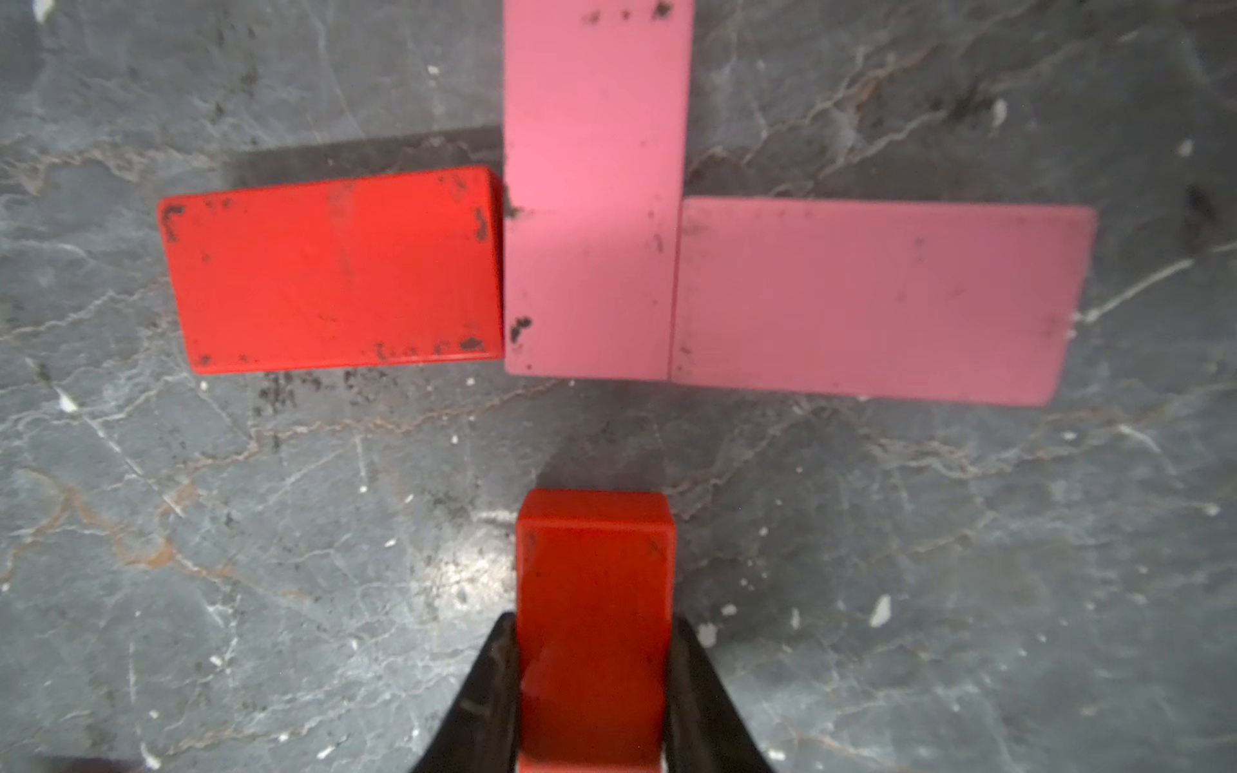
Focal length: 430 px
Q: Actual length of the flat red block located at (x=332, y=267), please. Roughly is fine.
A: about 62 millimetres
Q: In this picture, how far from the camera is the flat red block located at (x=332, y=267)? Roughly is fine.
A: about 76 millimetres
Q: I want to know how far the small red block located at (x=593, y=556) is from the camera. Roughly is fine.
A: about 81 millimetres
